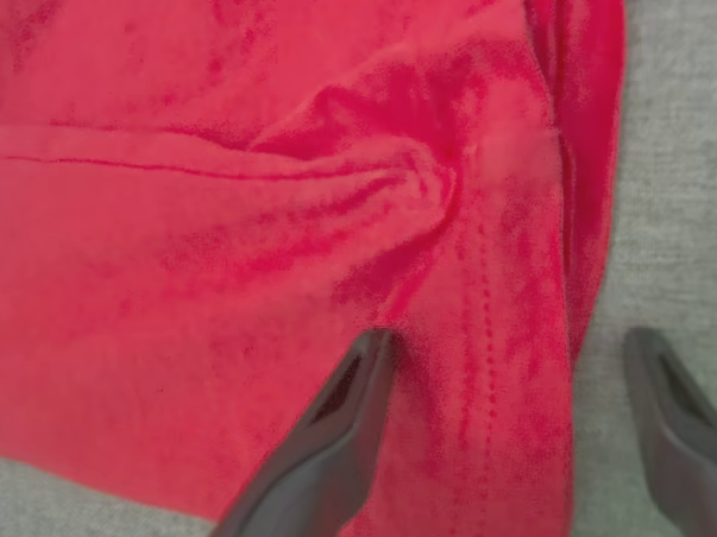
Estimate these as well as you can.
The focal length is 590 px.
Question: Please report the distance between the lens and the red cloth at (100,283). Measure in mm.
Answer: 138 mm or so.

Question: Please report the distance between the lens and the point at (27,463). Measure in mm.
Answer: 148 mm or so.

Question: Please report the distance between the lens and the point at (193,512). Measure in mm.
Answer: 128 mm or so.

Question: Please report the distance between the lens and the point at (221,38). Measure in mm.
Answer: 130 mm or so.

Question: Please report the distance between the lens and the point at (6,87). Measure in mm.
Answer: 156 mm or so.

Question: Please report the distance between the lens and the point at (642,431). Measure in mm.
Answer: 79 mm or so.

